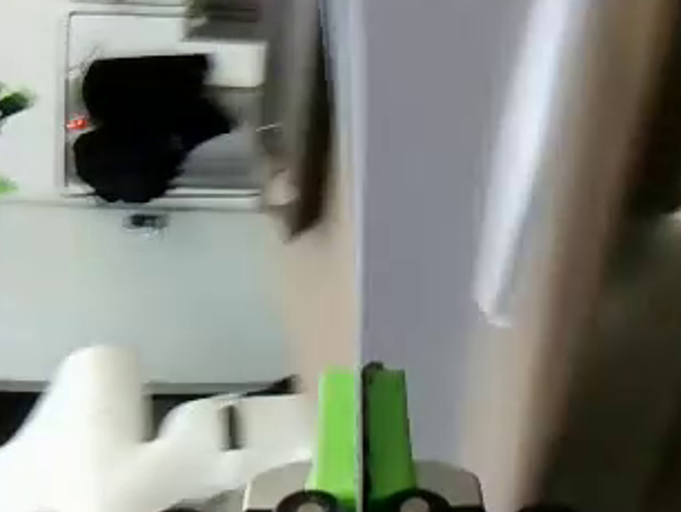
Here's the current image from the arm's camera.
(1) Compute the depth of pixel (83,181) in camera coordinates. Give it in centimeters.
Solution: About 493 centimeters
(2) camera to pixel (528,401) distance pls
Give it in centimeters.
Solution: About 31 centimeters
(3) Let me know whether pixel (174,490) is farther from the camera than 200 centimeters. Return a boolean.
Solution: False
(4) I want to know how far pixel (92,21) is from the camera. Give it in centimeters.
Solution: About 449 centimeters
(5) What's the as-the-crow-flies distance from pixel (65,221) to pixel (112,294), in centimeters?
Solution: About 62 centimeters
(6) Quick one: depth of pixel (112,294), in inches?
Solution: About 211 inches
